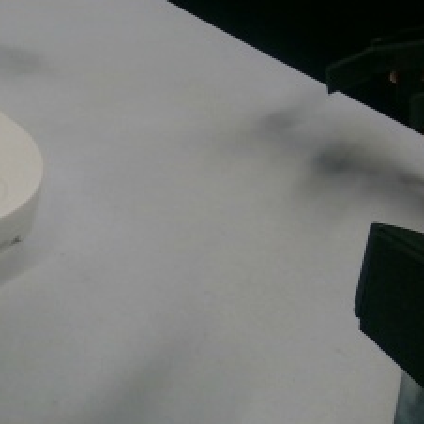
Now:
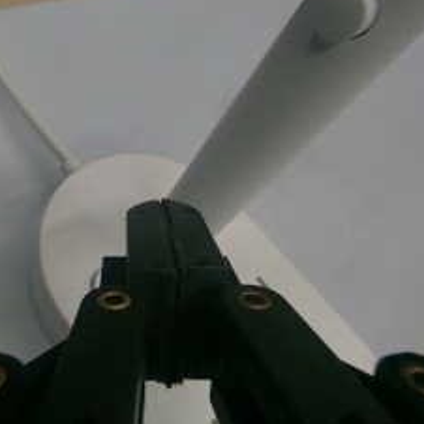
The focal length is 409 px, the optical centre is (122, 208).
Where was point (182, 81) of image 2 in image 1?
out of view
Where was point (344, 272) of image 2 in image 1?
[62, 133]
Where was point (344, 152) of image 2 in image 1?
[89, 76]
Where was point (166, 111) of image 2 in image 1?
out of view
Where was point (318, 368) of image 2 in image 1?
on the gripper
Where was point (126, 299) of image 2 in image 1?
on the gripper
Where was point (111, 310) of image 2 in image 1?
on the gripper
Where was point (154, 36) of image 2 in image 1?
out of view
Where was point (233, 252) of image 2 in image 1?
out of view
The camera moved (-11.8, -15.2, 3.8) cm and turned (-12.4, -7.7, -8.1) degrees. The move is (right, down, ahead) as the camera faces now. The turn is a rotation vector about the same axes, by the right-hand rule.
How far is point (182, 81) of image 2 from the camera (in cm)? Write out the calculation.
In image 1: out of view, so can't triangulate
Depth: about 27.7 cm
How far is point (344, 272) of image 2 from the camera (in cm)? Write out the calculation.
In image 1: (62, 133)
Lens distortion: small
Without the rotation = (62, 133) rotated by (12.4, 7.7, 8.1) degrees = (134, 33)
Parallax in y = 33 - 272 = -239 px
Pixels from centre = 33 - 208 = -175 px
Depth = (focal length * move down - pixels from centre * move ahead) / parallax = (409 * (-15.2) - (-175) * 3.8) / (-239) = (-6216.8 - (-665)) / (-239) = -5551.8 / (-239) = 23.2 cm
